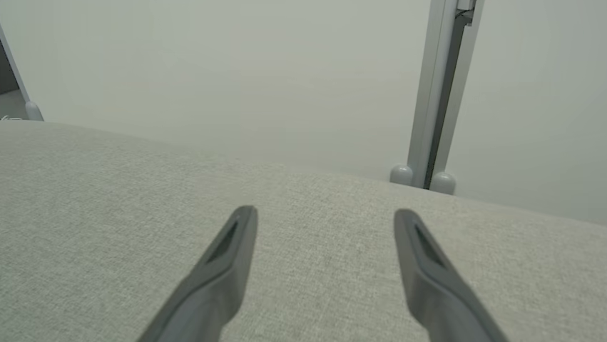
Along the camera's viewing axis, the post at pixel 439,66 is 51 centimetres out.
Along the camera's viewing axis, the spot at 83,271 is 21 centimetres out.
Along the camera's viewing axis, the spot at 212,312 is 8 centimetres out.
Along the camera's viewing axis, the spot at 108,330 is 17 centimetres out.
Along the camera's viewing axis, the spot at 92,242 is 24 centimetres out.
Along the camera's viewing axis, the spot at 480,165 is 54 centimetres out.
